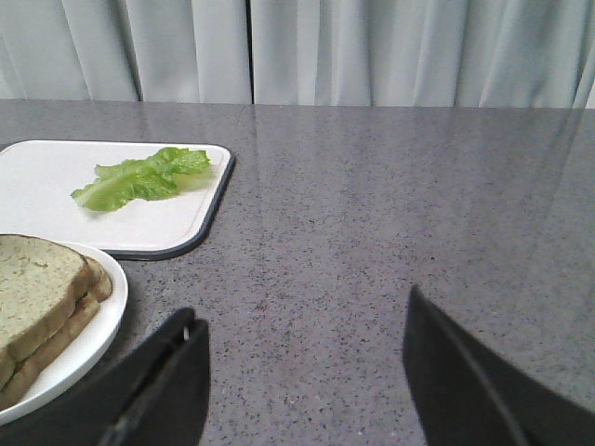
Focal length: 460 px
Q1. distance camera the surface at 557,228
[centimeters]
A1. 46.9 centimeters

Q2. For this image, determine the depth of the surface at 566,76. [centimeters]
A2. 73.6 centimeters

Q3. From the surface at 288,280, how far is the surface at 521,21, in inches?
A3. 22.3 inches

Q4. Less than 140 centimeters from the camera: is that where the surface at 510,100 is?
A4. yes

